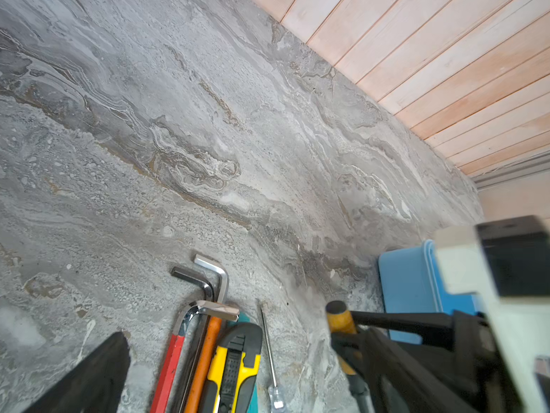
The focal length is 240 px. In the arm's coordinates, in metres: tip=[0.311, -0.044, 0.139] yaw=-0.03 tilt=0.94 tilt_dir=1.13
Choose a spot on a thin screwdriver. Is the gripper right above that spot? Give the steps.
Thin screwdriver: pixel (273, 394)
Where the gripper would land: (165, 324)
Error right in the picture ≈ 0.110 m
Error up in the picture ≈ -0.062 m
Picture right, in the arm's axes = (cos(yaw), sin(yaw)) = (cos(-0.03), sin(-0.03)) = (1.000, -0.030)
Picture up, in the arm's axes = (-sin(yaw), cos(yaw)) = (0.030, 1.000)
Move = error right × picture right + error up × picture up = 0.110 × (1.000, -0.030) + (-0.062) × (0.030, 1.000) = (0.108, -0.065) m
Target = tip + move = (0.311, -0.044) + (0.108, -0.065) = (0.419, -0.109) m
Length of the move = √(0.108² + (-0.065)²) = 0.126 m
Lined up (within 0.02 m)? 0.126 ≥ 0.02, so no
